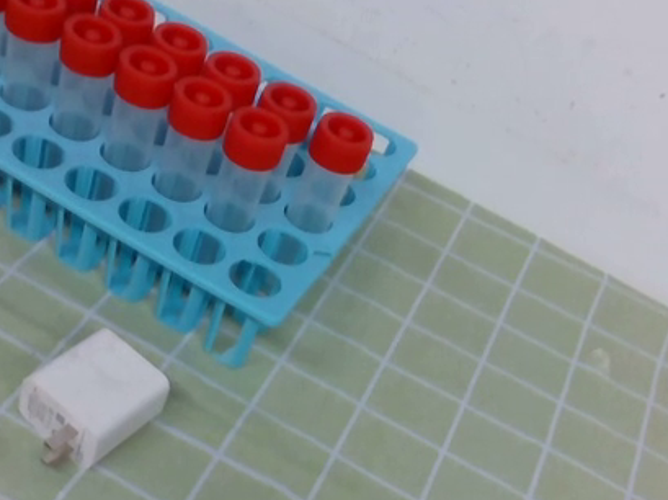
Question: If the test tube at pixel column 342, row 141 is pushed straight away from the white charger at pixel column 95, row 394, which way does the test tube slide in the image, right or left?
Answer: Right.

Question: Cutting the photo along a vertical line between the test tube and the white charger, which half, right or left, would the white charger end up in?
Answer: Left.

